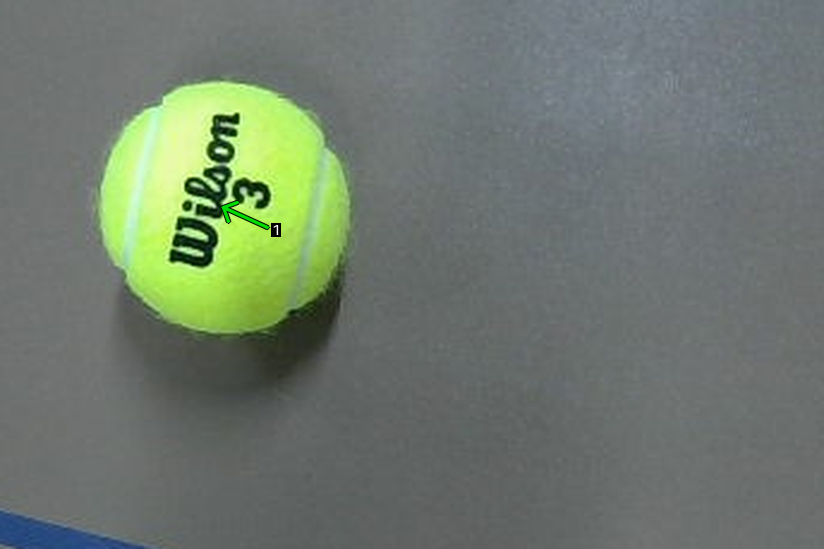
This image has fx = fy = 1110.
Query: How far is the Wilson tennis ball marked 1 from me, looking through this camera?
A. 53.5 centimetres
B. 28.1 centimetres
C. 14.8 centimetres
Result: B. 28.1 centimetres
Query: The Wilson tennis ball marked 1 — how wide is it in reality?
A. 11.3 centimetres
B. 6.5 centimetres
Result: B. 6.5 centimetres
